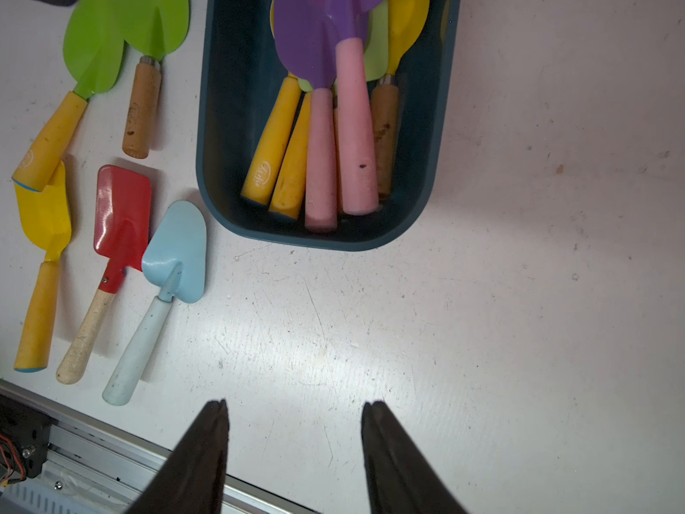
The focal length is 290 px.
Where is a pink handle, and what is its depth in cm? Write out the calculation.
Pixel: (357, 154)
Opposite edges: (349, 38), (361, 214)
Apparent size = sqrt((361 - 349)^2 + (214 - 38)^2) = 176 px
Physical size ≈ 11.5 cm
Distance = focal length * physical size / apparent size = 290 * 11.5 / 176 = 18.9 cm
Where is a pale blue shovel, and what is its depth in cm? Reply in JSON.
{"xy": [174, 255], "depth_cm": 29.0}
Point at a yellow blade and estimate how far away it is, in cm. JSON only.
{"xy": [44, 206], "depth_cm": 31.5}
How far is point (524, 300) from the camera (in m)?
0.233
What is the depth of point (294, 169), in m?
0.233
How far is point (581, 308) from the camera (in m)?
0.225
